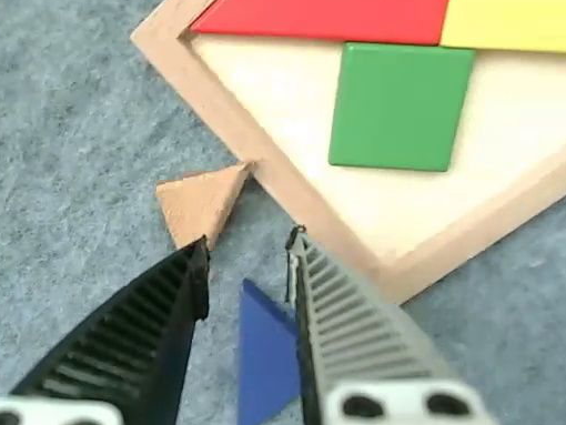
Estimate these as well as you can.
Question: To pick up the green square, how wide is it across, in centimetres? Digits only.
Answer: 3.4

